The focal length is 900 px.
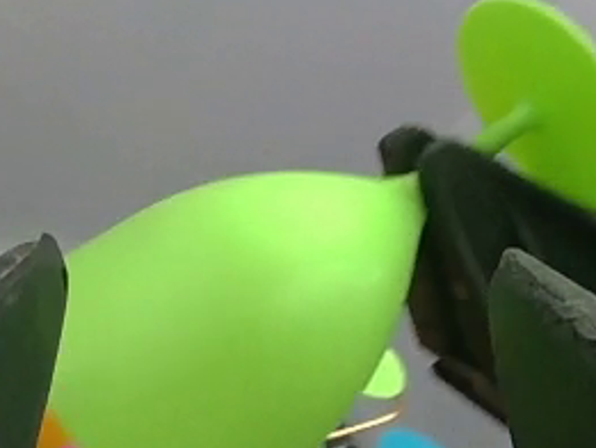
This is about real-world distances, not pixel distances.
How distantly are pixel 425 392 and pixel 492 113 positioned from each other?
0.888 meters

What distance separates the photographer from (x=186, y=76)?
0.963 metres

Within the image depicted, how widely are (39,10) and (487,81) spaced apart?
2.142 feet

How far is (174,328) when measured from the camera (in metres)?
0.212

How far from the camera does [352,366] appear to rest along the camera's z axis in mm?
226

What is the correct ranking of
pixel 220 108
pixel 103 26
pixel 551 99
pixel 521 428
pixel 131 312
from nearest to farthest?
pixel 521 428 → pixel 131 312 → pixel 551 99 → pixel 103 26 → pixel 220 108

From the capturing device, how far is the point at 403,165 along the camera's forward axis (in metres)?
0.263

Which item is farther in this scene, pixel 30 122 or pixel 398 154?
pixel 30 122

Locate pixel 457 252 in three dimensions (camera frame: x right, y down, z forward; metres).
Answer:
(0.046, 0.008, 0.259)

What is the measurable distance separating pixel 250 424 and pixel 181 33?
759mm

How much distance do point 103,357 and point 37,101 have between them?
744 millimetres

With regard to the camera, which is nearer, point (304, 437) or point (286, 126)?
point (304, 437)

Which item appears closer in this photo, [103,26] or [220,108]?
[103,26]

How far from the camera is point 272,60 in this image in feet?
3.277

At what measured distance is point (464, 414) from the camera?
1.081 meters

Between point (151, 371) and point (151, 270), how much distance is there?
26 millimetres

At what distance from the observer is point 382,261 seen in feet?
0.776

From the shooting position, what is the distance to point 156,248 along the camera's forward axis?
22.7 centimetres

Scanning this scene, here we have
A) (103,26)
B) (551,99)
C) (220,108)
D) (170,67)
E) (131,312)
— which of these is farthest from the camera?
(220,108)

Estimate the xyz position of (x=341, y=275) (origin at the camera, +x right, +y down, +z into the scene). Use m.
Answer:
(0.011, 0.012, 0.225)

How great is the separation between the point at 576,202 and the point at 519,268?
0.495ft

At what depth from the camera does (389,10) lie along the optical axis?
1014 mm

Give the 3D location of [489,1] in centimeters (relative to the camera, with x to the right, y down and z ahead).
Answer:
(5.8, -6.7, 26.5)
